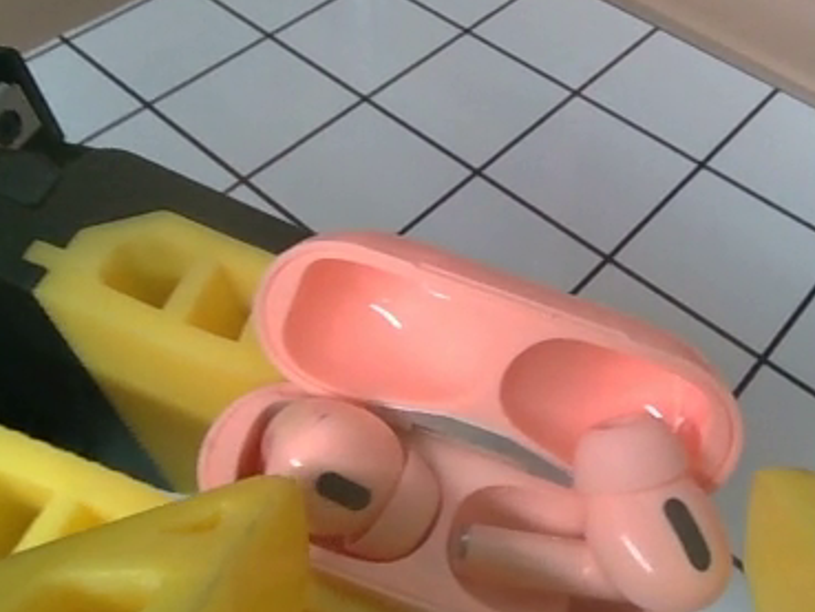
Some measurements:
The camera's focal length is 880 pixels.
Q: Is a rightward sweep from the image centre the one that risks meeting the earbud at pixel (652,546)?
A: Yes
Q: Sweeping your eyes right to left across the picture, which one do you see second, the lid or the earbud at pixel (652,546)?
A: The lid
